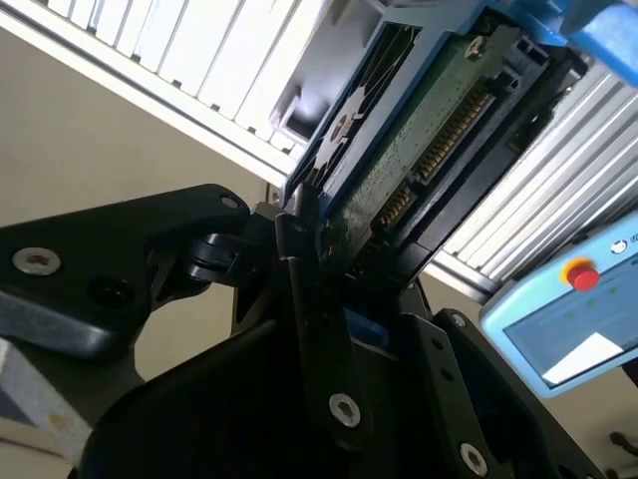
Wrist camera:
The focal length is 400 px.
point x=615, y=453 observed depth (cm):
212.6
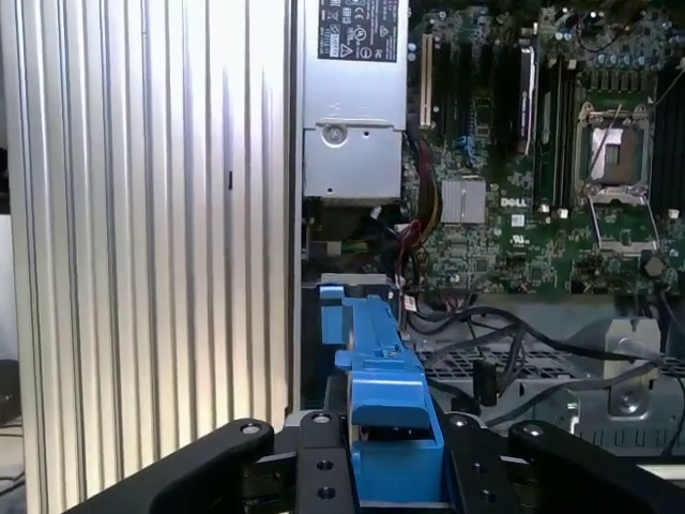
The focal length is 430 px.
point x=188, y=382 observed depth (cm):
45.4
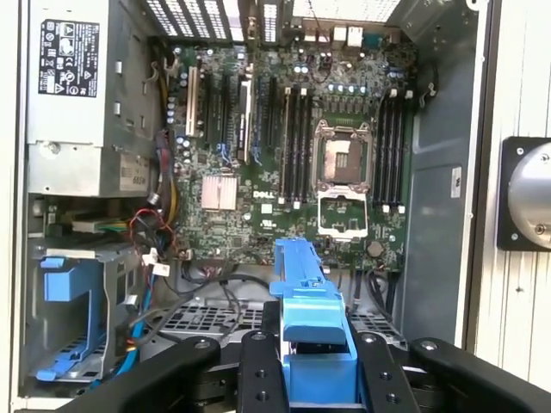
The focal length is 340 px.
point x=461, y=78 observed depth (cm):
34.0
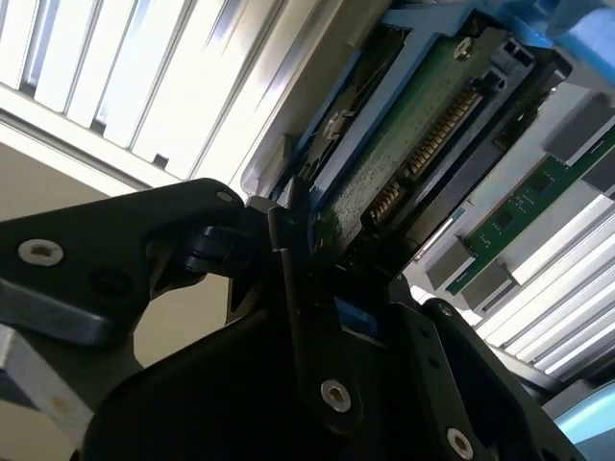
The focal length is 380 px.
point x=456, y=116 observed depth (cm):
9.5
